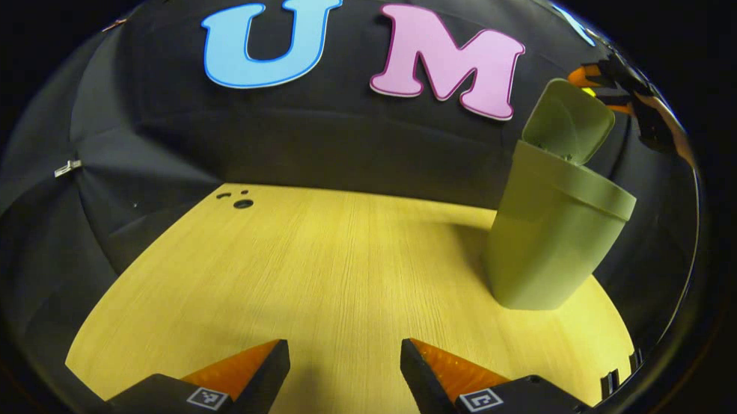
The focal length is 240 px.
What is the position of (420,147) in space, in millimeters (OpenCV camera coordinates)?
(128, -170, 579)

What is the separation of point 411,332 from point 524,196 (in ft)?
0.967

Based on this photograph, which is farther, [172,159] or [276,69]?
[172,159]

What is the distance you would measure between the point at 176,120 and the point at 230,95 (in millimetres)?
195

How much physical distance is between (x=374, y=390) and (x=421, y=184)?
560mm

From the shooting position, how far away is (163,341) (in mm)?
184

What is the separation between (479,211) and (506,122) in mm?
334

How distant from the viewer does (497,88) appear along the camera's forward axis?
0.453 metres

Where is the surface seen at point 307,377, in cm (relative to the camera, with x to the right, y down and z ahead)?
(-6.7, 21.5, 20.2)

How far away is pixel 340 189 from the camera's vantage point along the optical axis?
67.4 centimetres

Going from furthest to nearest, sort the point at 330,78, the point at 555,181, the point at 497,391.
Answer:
1. the point at 330,78
2. the point at 555,181
3. the point at 497,391

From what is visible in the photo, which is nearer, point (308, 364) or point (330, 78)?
point (308, 364)

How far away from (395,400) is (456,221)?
529 mm

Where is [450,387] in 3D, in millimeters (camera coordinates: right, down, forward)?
(39, 89, 74)

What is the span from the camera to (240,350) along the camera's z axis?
218 millimetres

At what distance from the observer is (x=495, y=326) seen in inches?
11.74

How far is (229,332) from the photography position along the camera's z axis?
238 millimetres

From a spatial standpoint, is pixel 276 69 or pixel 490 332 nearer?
pixel 490 332

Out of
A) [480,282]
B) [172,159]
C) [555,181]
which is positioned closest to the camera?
[555,181]

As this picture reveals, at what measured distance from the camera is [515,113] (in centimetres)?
48.8

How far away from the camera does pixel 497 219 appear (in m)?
0.433

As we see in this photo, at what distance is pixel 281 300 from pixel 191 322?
147mm

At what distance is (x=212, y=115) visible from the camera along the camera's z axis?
49.3 cm
